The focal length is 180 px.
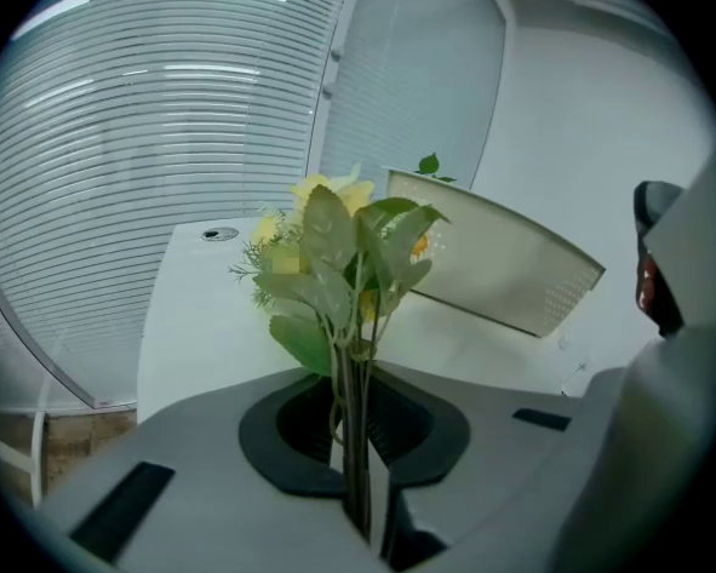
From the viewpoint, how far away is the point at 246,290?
17.9 cm

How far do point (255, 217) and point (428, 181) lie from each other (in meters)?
0.37

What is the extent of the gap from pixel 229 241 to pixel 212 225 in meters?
0.10

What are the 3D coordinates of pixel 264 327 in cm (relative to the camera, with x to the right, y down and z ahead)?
(-8.1, 3.7, 14.8)

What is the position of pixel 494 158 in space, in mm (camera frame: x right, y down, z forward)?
(896, -809, 864)

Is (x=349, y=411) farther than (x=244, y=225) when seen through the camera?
No

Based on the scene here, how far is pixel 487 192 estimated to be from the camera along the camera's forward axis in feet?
3.24

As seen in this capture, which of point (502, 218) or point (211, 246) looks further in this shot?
point (211, 246)

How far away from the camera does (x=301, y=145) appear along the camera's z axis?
1.173 ft

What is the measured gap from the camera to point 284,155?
0.35 metres

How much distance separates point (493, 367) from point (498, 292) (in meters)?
0.10

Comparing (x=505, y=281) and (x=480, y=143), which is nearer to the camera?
(x=505, y=281)

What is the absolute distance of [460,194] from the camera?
166 millimetres

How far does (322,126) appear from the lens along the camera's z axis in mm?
344

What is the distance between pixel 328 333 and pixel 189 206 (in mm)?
445

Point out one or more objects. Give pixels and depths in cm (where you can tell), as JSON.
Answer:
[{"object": "thin stems", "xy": [354, 405]}, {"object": "blooms", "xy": [333, 242], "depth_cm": 8.6}]

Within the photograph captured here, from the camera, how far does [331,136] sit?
38.3 centimetres

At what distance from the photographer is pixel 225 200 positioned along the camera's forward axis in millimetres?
330
